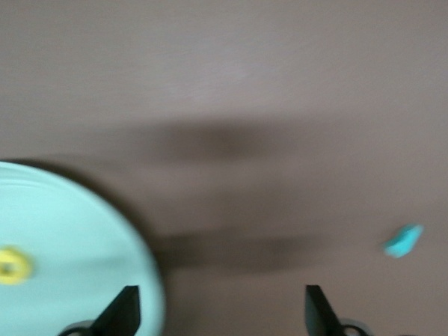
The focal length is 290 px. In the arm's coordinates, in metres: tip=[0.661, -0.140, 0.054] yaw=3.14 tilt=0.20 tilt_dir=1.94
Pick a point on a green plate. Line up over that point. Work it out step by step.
Green plate: pixel (67, 278)
Spot straight below the gripper: (222, 242)
Offset right in the picture ≈ -0.115 m
Offset up in the picture ≈ -0.018 m
Picture right, in the arm's axes = (cos(yaw), sin(yaw)) = (cos(3.14), sin(3.14)) = (-1.000, 0.002)
Picture up, in the arm's axes = (-sin(yaw), cos(yaw)) = (-0.002, -1.000)
Move = offset right × picture right + offset up × picture up = -0.115 × (-1.000, 0.002) + (-0.018) × (-0.002, -1.000) = (0.115, 0.018) m
Goal = tip + move = (0.661, -0.140) + (0.115, 0.018) = (0.776, -0.122) m
Length of the move = √(0.115² + 0.018²) = 0.116 m
Already lined up (within 0.02 m)? 0.116 ≥ 0.02, so no
